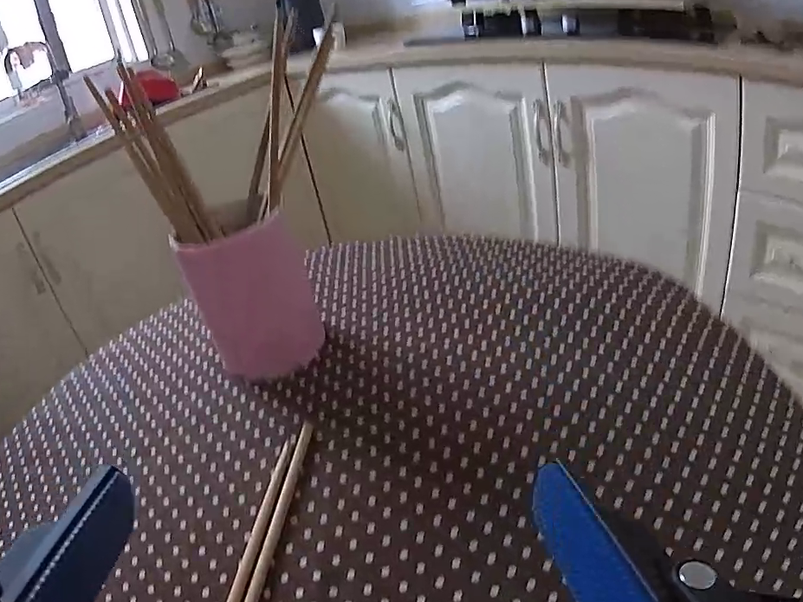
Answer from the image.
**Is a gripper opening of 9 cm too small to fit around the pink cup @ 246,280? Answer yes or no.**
No

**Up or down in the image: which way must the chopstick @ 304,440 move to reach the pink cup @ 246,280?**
Up

